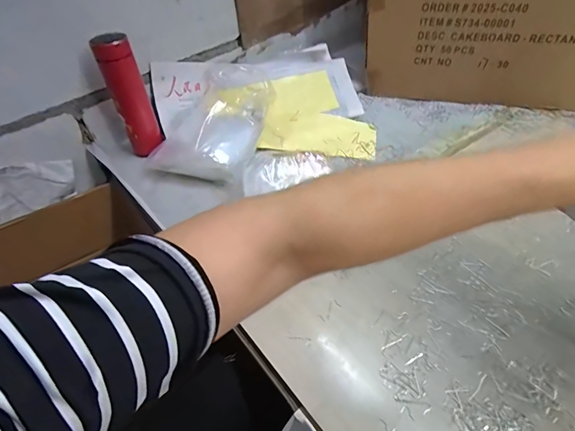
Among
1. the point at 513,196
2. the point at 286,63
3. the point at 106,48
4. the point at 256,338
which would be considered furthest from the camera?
the point at 286,63

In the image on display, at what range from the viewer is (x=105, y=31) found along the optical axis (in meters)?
0.65

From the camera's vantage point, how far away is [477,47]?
0.80m

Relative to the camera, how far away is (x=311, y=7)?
104.5 cm

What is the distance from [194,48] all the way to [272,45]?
0.22 meters

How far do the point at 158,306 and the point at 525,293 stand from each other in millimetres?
490

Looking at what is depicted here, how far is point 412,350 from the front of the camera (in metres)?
0.46

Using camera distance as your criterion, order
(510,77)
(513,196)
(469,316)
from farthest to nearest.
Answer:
(510,77) → (469,316) → (513,196)

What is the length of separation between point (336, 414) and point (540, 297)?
30.9 centimetres

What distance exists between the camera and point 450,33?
2.616 feet

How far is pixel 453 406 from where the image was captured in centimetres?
40.4

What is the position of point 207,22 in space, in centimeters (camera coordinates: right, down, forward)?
(-19.7, -47.9, 93.3)

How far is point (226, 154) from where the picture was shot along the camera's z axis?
0.71 m

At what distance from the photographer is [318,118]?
851mm

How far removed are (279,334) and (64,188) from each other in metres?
0.59

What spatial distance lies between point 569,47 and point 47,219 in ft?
3.51

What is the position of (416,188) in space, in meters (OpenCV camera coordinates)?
(0.082, -0.017, 0.238)

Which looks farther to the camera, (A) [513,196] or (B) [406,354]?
(B) [406,354]

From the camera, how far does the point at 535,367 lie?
425 millimetres

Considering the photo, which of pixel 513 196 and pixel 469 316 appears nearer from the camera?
pixel 513 196

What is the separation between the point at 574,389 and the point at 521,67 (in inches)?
26.25

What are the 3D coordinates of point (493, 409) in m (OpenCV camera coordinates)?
(0.218, 0.206, 0.398)
